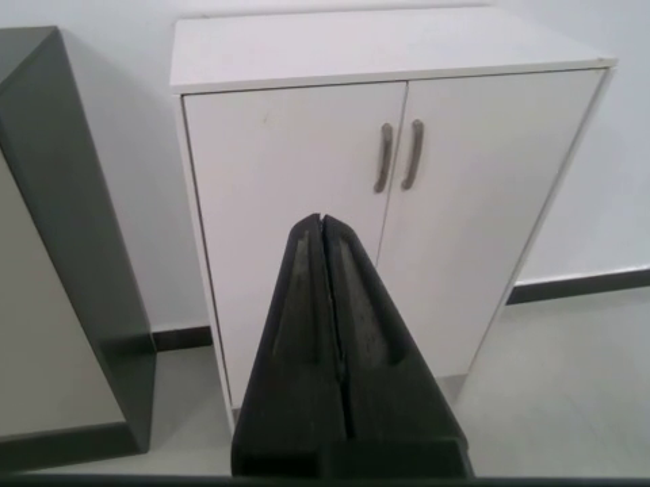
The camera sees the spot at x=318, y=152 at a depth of 52 cm.
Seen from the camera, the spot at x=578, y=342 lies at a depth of 117 cm.
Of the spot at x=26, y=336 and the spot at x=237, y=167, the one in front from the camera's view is the spot at x=237, y=167.
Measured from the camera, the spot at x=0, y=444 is 81 cm away.
